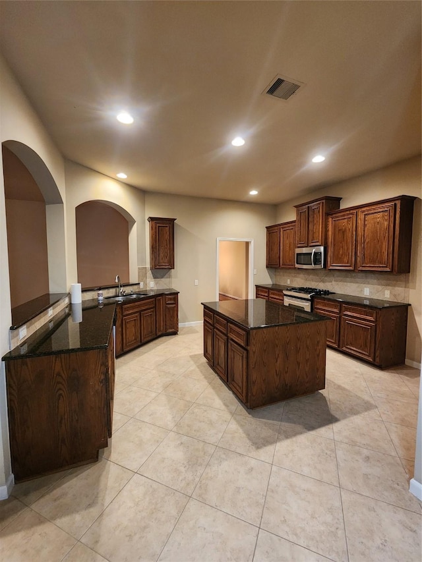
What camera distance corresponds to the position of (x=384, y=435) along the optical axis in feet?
6.76

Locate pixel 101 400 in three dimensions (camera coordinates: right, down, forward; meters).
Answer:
(-0.82, 0.90, 1.78)

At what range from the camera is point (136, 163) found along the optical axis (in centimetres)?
355

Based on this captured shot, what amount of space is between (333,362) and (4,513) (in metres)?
3.76

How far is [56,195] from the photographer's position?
302 centimetres

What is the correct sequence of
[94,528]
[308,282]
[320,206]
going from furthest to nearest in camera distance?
[308,282], [320,206], [94,528]

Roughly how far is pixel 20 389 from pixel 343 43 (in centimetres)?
316

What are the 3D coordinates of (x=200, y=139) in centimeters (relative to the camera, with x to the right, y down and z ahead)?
(-13, -167, 281)

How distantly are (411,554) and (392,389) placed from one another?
76.7 inches

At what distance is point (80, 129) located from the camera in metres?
2.57

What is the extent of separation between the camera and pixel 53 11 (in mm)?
1358

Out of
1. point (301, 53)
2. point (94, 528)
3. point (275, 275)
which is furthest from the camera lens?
point (275, 275)

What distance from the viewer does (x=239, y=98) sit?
2.08 m

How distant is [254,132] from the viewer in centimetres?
265

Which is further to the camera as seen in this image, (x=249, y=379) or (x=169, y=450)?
(x=249, y=379)

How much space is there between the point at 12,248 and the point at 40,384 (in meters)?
4.98

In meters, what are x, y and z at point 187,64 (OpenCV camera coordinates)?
(-0.17, -1.57, 1.73)

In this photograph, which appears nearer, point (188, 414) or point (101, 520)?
point (101, 520)

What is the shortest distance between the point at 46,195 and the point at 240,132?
250 centimetres

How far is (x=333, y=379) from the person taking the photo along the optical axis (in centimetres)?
304

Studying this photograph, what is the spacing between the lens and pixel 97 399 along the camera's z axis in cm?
178

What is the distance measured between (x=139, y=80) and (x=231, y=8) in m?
0.86
